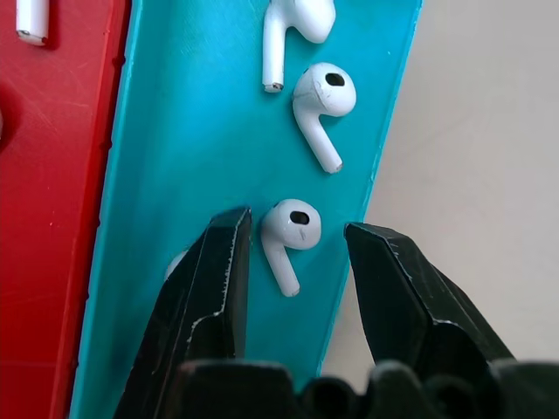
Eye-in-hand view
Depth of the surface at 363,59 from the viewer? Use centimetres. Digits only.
10.1

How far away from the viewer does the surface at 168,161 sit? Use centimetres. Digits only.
9.4

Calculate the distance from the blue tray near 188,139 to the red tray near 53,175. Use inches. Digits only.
1.3

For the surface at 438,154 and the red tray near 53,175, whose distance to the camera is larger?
surface at 438,154

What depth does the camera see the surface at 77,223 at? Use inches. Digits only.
3.2

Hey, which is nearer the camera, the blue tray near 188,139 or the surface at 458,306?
surface at 458,306

